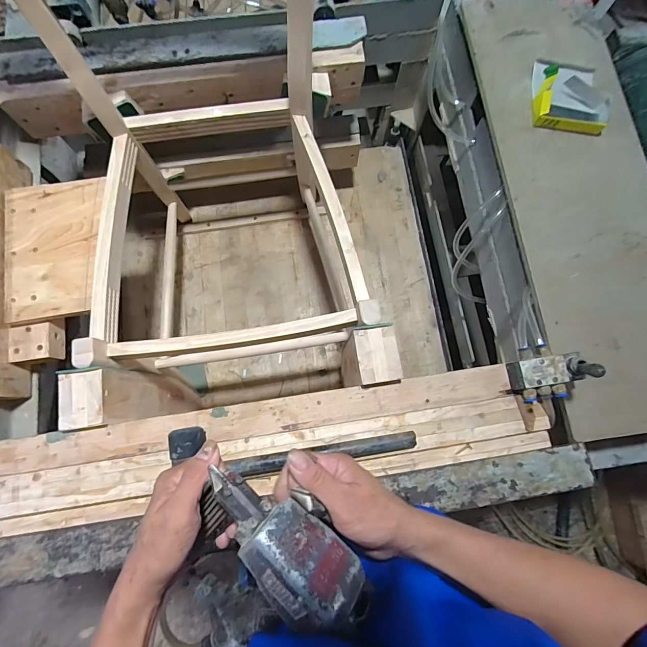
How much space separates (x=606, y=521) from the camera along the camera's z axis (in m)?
1.248

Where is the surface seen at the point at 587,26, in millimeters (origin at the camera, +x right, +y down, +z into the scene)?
(510, -575, 733)

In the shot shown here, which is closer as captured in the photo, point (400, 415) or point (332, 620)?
point (332, 620)

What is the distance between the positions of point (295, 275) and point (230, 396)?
36.6 cm

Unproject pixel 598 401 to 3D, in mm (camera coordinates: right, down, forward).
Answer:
(425, 121, 585)

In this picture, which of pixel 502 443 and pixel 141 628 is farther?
pixel 502 443

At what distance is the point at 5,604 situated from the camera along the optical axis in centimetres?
120.6

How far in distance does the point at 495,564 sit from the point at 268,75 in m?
0.803

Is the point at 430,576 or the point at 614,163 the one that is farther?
the point at 614,163

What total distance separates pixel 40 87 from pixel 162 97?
0.198 meters

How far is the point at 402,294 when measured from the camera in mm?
1041

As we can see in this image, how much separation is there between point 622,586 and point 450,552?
139mm

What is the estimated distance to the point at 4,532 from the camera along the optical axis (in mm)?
525

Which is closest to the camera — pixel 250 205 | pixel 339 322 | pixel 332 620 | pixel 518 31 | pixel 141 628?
pixel 332 620

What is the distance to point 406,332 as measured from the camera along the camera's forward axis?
1.024m

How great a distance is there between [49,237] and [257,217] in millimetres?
541

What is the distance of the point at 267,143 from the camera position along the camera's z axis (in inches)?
34.87

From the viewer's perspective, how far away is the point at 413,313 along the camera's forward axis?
3.389 ft

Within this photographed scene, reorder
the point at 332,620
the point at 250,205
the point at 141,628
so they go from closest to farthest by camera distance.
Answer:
the point at 332,620, the point at 141,628, the point at 250,205

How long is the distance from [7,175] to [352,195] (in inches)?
30.52

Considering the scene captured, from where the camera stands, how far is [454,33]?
30.00 inches

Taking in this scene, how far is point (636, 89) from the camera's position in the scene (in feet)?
2.743

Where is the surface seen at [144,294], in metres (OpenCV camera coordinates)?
(-0.491, -0.079, 1.035)
